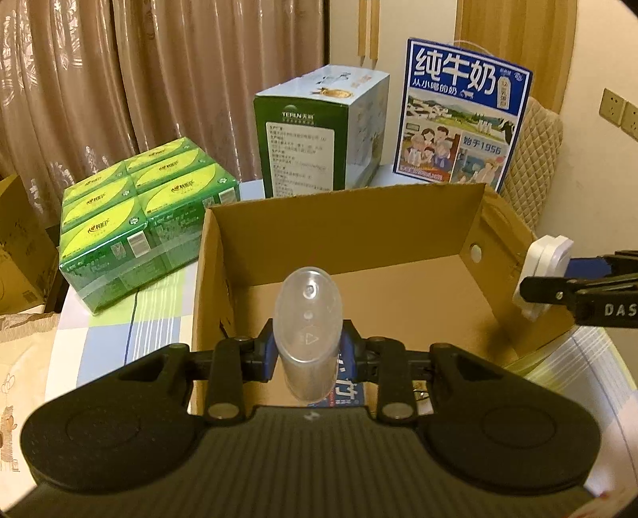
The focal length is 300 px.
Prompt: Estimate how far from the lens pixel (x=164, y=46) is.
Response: 858 mm

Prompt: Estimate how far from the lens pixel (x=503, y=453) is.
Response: 39 mm

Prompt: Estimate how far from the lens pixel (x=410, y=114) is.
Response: 480 mm

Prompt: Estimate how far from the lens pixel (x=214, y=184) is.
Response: 372 mm

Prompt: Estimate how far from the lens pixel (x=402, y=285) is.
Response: 370 mm

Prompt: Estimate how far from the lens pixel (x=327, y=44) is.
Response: 1038 mm

